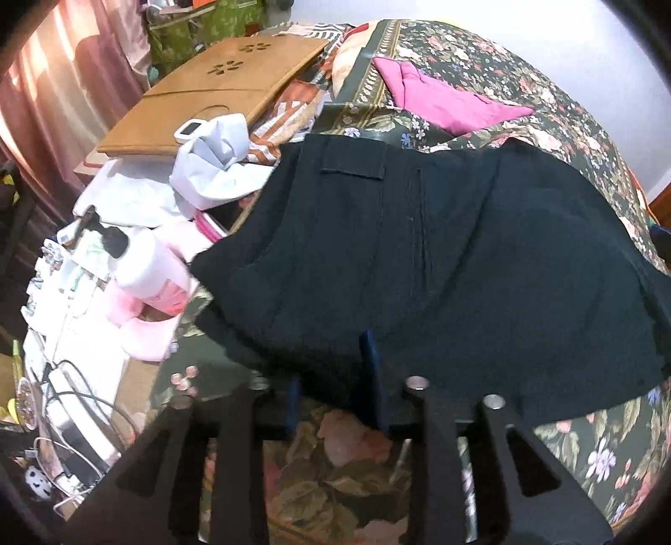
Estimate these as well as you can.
**Question:** Estimate how far from the lens the wooden lap table seen at (222,92) is. Measure in inches.
**Answer:** 13.2 inches

**Question:** For the log: distance between the folded pink cloth seen at (445,101) and the pink cushion seen at (143,336) (inches)?
**Answer:** 21.3 inches

**Question:** State how much farther from the camera the pink cushion seen at (143,336) is than the white pump bottle seen at (143,268). Measure in inches.
**Answer:** 1.9 inches

**Question:** need distance pixel (228,162) to the wooden lap table seen at (222,92)
Measure in inches.
**Answer:** 7.0 inches

**Question:** Determine whether pixel (533,350) is positioned at a distance of less than 1.6 inches from the camera. (Y/N)
**Answer:** N

**Question:** Of the black pants seen at (440,260) and pixel (397,207), which sits deeper in the scene?
**Answer:** pixel (397,207)

**Question:** Depth of the folded pink cloth seen at (445,101) from the viewer (inches)?
**Answer:** 12.5 inches

**Question:** How far does pixel (194,329) lie from the point of view of this shot (inches)?
**Answer:** 5.4 inches

